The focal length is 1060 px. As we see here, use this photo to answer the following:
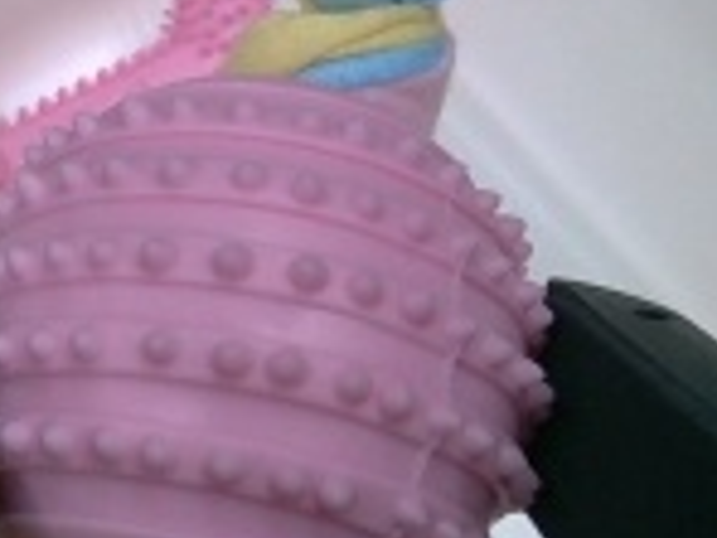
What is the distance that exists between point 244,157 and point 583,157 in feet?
0.679

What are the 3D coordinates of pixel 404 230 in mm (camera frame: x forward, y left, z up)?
(84, -3, 3)

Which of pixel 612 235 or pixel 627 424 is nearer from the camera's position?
pixel 627 424

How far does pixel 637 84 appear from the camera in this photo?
0.255 metres

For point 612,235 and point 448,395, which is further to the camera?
point 612,235

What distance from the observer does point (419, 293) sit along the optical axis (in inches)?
3.27

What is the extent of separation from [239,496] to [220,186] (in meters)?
0.024

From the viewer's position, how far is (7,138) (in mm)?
262

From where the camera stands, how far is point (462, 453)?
0.085m

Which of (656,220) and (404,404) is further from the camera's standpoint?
(656,220)

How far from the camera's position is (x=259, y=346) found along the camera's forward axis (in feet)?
0.254

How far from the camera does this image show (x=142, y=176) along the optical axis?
0.276 feet

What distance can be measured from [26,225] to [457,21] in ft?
0.714

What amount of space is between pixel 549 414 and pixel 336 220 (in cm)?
2.9

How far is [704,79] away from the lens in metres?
0.239

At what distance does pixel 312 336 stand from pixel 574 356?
0.028 m

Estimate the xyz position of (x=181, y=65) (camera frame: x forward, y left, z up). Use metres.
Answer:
(0.270, 0.046, 0.052)

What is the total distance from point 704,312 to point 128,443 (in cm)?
22.0

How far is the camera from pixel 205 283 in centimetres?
7.9

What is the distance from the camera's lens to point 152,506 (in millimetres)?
77

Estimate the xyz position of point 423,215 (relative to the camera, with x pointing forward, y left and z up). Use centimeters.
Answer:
(8.5, -0.5, 0.4)
